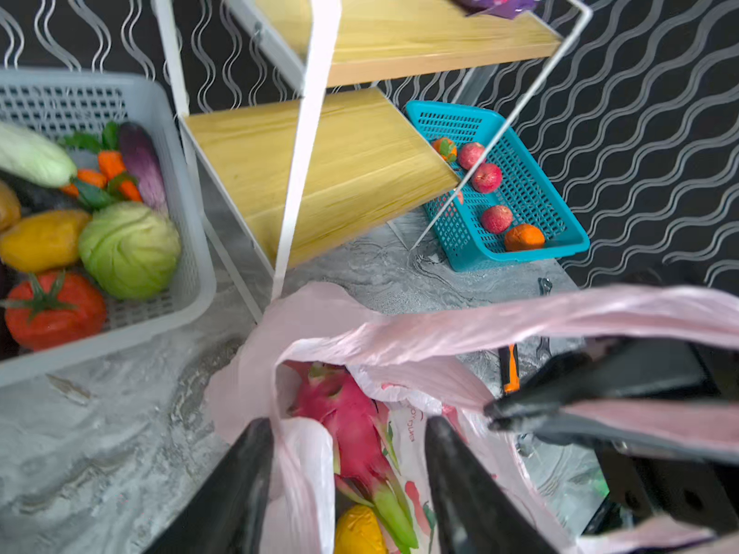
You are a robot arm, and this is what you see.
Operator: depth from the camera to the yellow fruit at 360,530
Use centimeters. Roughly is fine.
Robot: around 30cm
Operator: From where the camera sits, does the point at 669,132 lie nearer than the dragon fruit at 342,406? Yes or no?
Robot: no
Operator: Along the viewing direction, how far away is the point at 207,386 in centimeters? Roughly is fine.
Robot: around 34cm
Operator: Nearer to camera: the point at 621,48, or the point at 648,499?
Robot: the point at 648,499
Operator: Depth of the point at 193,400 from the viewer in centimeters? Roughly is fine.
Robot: around 34cm
